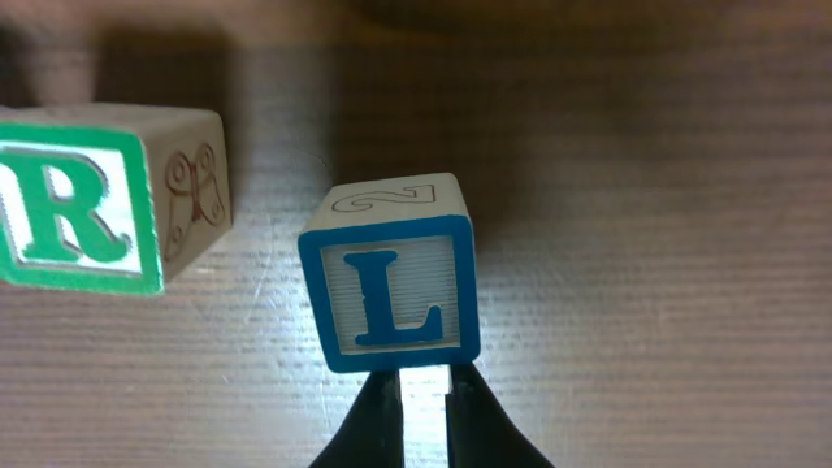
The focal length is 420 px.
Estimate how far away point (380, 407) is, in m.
0.070
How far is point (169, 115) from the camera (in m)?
0.086
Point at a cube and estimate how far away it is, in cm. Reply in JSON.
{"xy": [385, 242], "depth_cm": 7.2}
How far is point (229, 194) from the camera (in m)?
0.100
